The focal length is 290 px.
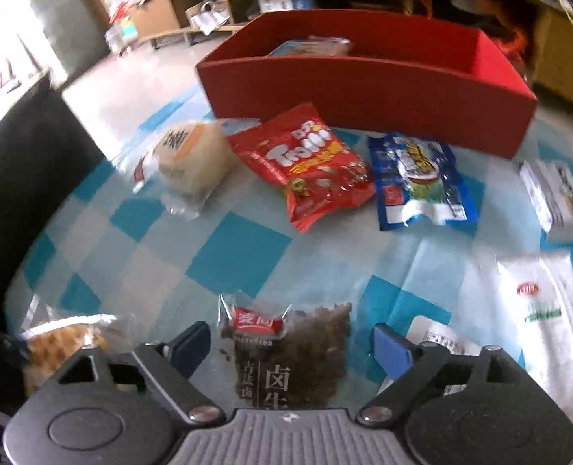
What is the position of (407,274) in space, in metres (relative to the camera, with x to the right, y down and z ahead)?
(0.073, 0.025, 0.166)

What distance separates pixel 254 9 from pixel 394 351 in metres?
1.298

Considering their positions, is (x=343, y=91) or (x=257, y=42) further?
(x=257, y=42)

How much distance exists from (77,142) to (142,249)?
224 millimetres

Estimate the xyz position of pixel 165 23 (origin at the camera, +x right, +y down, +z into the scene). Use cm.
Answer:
(-62.7, -111.5, 115.4)

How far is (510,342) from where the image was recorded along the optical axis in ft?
0.428

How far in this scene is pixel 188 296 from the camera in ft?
0.617

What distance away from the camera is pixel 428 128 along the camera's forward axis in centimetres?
21.3

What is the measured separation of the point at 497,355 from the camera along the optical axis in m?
0.069

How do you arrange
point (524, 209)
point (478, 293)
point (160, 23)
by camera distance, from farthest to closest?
point (160, 23)
point (524, 209)
point (478, 293)

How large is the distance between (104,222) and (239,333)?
0.205 m

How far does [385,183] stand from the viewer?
19.1cm

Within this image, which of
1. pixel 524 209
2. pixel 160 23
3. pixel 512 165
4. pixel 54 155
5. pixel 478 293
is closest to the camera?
pixel 478 293

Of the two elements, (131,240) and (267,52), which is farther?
(267,52)

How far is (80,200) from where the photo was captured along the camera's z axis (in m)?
0.279

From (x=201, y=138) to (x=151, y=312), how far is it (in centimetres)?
13.0

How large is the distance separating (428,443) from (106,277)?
249 millimetres

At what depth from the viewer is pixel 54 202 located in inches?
11.50

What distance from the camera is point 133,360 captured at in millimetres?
75

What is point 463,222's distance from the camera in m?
0.166

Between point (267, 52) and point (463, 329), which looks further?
point (267, 52)

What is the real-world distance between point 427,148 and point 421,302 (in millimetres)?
119

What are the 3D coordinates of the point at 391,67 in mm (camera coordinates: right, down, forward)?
(75, -122, 181)
